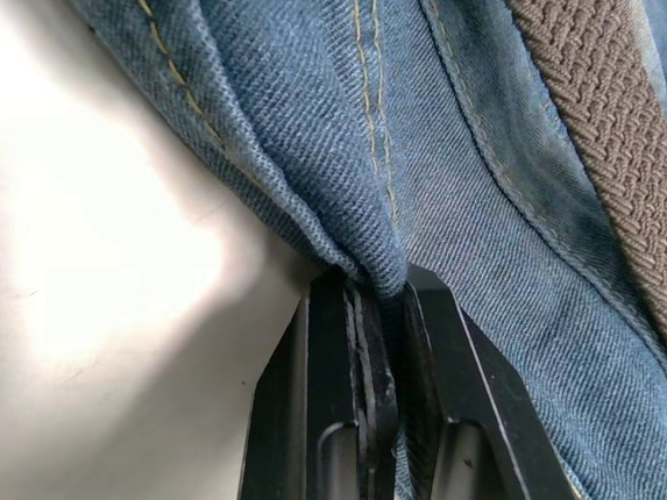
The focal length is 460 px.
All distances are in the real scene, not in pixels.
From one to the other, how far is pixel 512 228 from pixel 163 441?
88 mm

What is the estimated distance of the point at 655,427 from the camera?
0.331 ft

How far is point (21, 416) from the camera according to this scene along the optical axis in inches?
2.79

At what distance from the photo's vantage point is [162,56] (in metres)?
0.061

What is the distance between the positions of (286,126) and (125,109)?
2.9cm

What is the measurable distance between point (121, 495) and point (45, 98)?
66 millimetres

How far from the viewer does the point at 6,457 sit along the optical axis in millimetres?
70

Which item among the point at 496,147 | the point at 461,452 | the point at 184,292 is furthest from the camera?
the point at 496,147

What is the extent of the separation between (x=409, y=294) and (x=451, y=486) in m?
0.029

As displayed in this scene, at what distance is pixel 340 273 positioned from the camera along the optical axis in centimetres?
7.8

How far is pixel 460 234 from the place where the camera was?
0.341ft

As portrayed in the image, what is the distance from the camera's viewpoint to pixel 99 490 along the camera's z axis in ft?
0.254

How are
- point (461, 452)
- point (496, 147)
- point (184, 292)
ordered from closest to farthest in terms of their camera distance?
point (461, 452) → point (184, 292) → point (496, 147)

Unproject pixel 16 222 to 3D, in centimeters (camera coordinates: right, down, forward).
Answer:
(-4.7, -0.4, 6.8)

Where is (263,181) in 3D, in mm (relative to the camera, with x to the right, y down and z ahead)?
(-10, -10, 67)

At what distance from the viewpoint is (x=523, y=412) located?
60 millimetres

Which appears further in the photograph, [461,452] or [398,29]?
[398,29]

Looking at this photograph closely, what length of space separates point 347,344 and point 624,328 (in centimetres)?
8.0

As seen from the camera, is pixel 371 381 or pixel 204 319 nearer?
pixel 371 381

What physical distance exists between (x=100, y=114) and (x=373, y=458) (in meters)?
0.066

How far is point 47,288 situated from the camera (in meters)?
0.071

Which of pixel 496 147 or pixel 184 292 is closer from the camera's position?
pixel 184 292

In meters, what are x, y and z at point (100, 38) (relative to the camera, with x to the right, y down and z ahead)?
(-0.033, -0.030, 0.065)
